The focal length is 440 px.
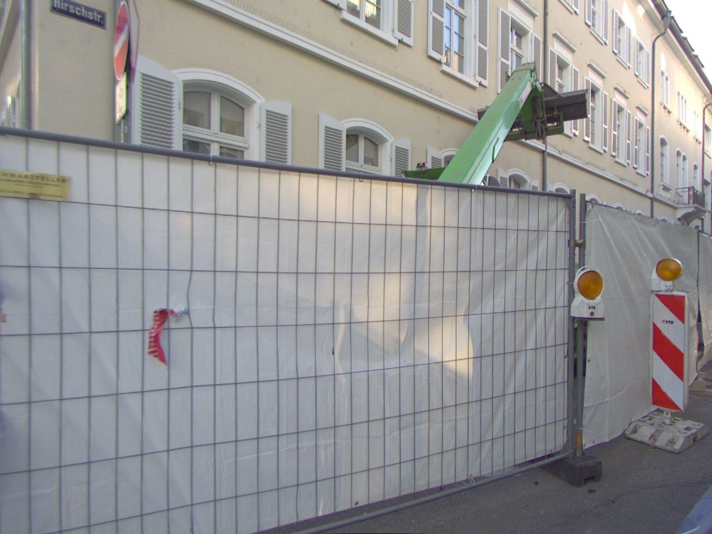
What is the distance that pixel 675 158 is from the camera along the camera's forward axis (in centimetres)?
2312

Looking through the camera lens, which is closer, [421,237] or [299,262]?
[299,262]

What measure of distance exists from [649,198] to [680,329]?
1909 centimetres

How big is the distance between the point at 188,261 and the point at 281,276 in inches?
17.6

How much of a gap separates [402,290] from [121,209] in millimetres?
1467

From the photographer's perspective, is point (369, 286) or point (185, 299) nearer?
point (185, 299)

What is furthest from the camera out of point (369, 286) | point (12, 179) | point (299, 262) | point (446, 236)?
point (446, 236)

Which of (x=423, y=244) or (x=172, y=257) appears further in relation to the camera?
(x=423, y=244)

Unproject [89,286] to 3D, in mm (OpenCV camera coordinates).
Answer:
(-1128, 78, 1931)

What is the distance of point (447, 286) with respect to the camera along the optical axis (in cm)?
268

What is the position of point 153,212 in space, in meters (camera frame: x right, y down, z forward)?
(-0.91, -0.24, 2.03)

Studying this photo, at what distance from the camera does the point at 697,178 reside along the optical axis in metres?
27.0

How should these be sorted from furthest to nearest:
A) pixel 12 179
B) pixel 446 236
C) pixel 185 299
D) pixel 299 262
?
1. pixel 446 236
2. pixel 299 262
3. pixel 185 299
4. pixel 12 179

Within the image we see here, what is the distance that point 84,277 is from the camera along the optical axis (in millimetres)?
1926

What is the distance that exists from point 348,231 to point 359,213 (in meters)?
0.12

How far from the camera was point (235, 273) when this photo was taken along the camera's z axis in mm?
2198

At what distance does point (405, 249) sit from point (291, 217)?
69cm

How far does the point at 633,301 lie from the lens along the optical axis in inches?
147

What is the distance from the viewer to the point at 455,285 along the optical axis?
8.85 ft

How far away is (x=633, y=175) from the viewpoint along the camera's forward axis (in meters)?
18.5

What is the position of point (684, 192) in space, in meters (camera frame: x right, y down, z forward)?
(18.92, -4.12, 24.53)

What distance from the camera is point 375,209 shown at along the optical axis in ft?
8.13

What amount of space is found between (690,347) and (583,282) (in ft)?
22.1
